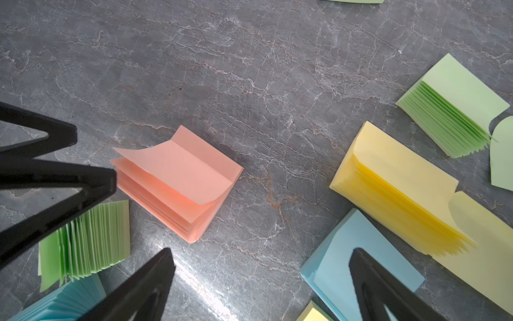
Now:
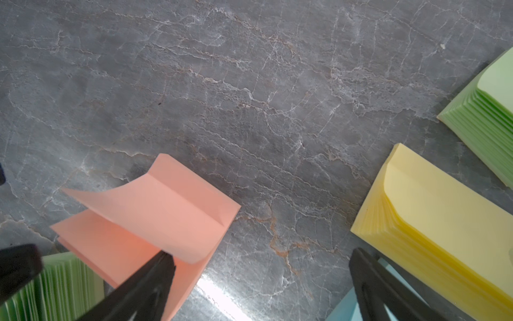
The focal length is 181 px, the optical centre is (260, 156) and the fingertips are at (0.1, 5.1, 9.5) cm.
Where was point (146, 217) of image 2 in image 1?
[171, 170]
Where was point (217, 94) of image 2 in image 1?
[226, 82]
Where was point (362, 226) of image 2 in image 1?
[337, 179]
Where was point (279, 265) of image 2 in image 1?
[273, 215]
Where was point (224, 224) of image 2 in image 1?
[231, 179]
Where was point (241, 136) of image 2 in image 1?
[245, 115]
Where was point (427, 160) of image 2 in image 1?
[388, 135]
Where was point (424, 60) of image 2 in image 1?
[386, 61]
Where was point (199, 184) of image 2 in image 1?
[211, 150]
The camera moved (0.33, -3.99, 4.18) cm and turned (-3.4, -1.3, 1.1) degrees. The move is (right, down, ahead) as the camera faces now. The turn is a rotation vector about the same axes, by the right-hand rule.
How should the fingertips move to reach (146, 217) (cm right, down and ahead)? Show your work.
Same point in image 1: (171, 170)
Lens distortion: small
Without the rotation = (171, 170) rotated by (3.4, 1.3, -1.1) degrees = (176, 161)
Shift in y = 161 - 217 = -56 px
Pixels from centre = 161 - 156 = 5 px
Depth = (focal length · move down - pixels from centre · move ahead) / shift = (181 · (-3.99) - 5 · 4.18) / (-56) = (-722.19 - 20.9) / (-56) = -743.09 / (-56) = 13.3 cm
Right of the camera ≈ -8.4 cm
Down from the camera ≈ 4.2 cm
Offset = (right, down, depth) - fingertips = (-8.4, 4.2, 13.3) - (0.1, 5.1, 9.5) = (-8.5, -0.9, 3.8) cm
Is that point where the fingertips would close? no
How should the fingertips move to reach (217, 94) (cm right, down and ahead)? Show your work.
Same point in image 1: (226, 82)
Lens distortion: small, but non-square pixels can throw off triangulation
Estimated depth ≈ 17.3 cm
Right of the camera ≈ -4.2 cm
Down from the camera ≈ -5.5 cm
Offset = (right, down, depth) - fingertips = (-4.2, -5.5, 17.3) - (0.1, 5.1, 9.5) = (-4.3, -10.6, 7.8) cm
Is that point where the fingertips would close? no
